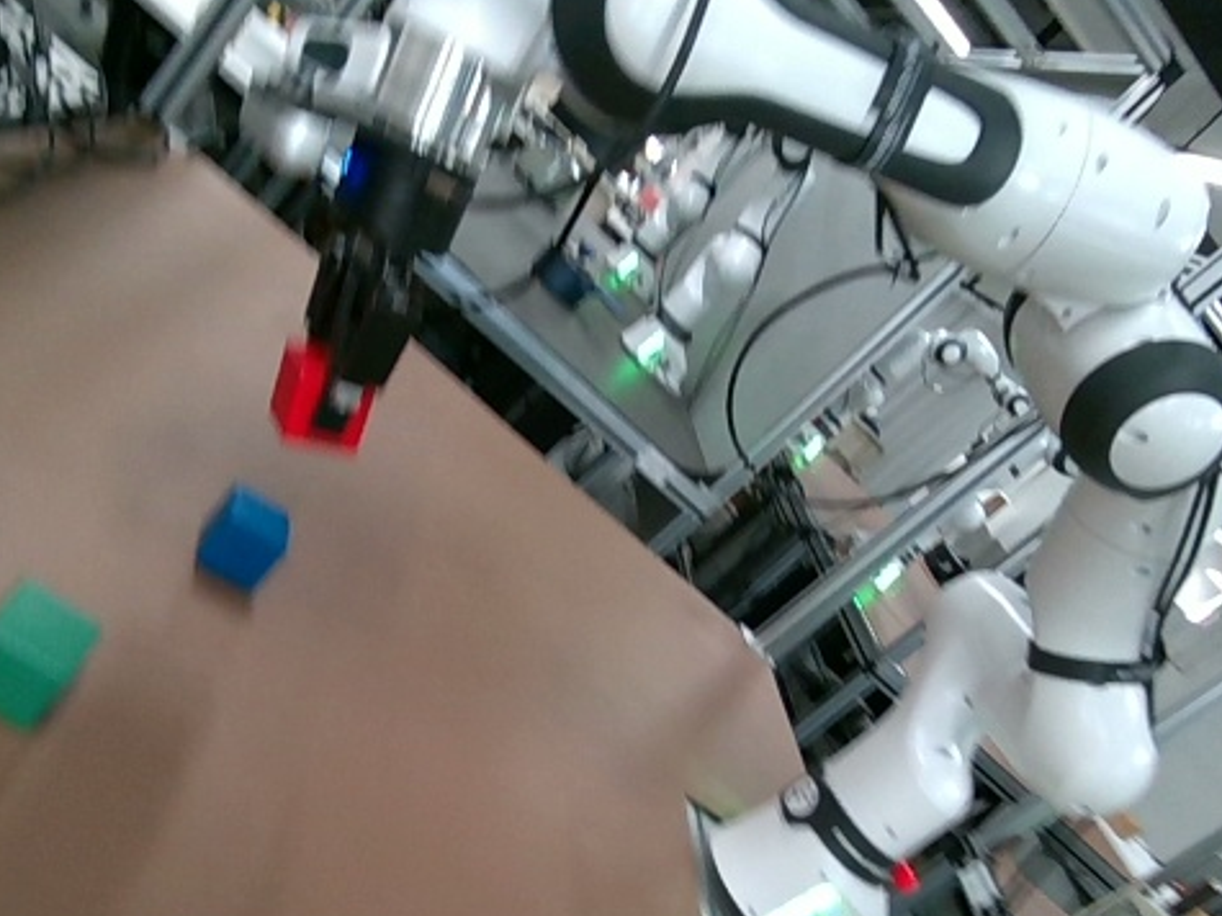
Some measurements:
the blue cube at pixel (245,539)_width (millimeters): 59
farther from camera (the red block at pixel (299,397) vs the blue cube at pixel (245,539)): blue cube
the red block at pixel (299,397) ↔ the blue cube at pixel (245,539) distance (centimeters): 17
